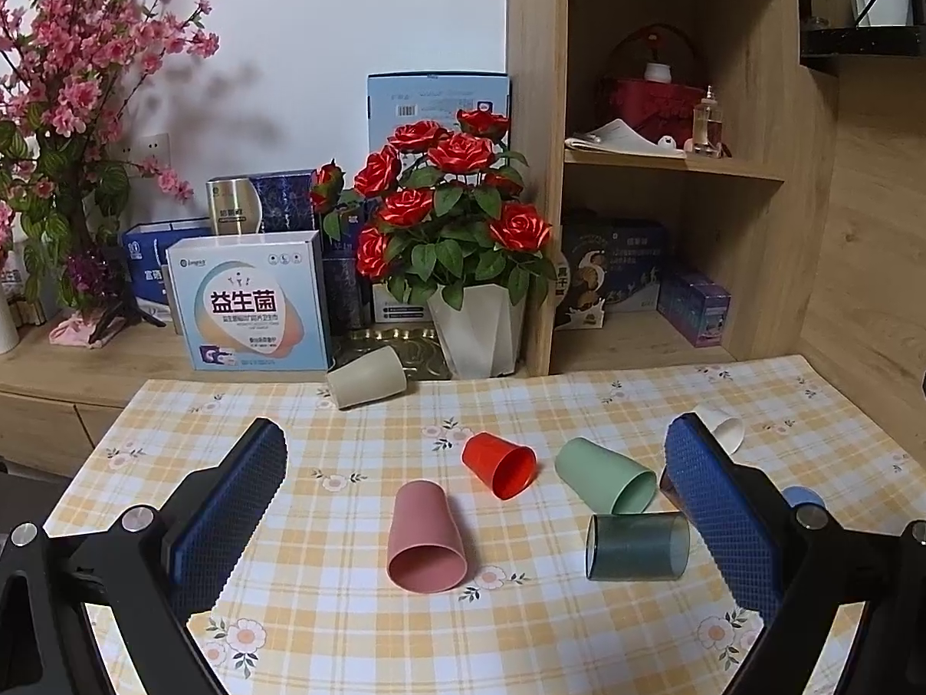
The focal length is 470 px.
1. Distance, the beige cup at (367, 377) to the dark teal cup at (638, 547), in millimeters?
~430mm
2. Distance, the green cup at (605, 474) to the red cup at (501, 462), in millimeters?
~127mm
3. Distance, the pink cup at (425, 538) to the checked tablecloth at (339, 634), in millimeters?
~127mm
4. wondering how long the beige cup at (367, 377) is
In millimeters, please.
~112mm
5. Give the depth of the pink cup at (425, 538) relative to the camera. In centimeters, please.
~36.4cm
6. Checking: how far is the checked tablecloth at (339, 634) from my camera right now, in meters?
~0.322m
